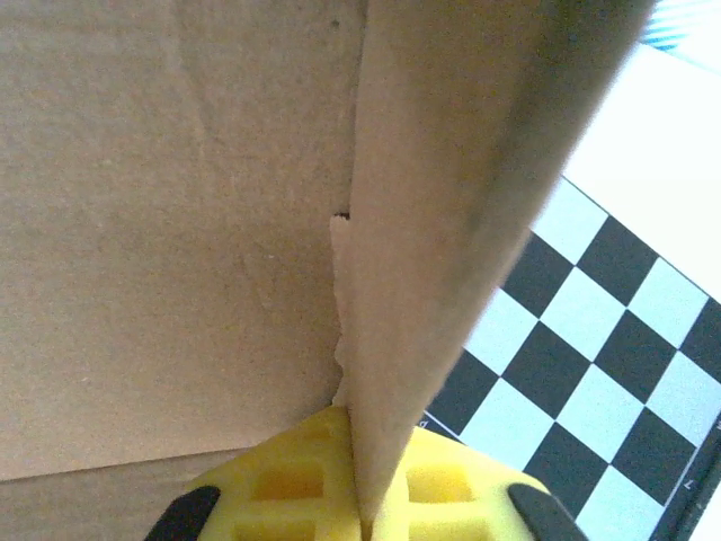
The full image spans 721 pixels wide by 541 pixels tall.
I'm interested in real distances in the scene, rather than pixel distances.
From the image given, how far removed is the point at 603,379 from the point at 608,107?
198 mm

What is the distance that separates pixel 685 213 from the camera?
316 mm

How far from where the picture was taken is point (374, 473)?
65 mm

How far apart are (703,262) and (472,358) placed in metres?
0.206

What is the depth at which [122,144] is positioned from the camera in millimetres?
88

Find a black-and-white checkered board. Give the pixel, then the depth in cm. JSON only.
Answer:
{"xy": [597, 338], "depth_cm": 25.2}

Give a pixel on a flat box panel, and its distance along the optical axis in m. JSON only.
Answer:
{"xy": [169, 225], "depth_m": 0.099}

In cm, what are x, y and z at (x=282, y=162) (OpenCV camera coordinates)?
(-1.6, -2.4, 9.7)

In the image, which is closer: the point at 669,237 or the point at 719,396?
the point at 719,396

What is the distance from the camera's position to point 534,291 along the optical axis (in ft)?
0.822

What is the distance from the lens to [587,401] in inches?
9.69

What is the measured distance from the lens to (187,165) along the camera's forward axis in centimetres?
9.3

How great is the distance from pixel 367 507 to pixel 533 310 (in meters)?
0.210

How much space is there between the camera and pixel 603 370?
25.0cm

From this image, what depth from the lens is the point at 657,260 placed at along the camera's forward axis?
26.3 centimetres

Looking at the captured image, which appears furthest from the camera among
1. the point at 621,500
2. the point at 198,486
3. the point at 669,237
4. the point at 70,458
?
the point at 669,237

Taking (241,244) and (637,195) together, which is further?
(637,195)

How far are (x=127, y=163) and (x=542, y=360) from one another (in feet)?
0.749

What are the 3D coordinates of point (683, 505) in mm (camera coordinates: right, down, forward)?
(183, 130, 246)
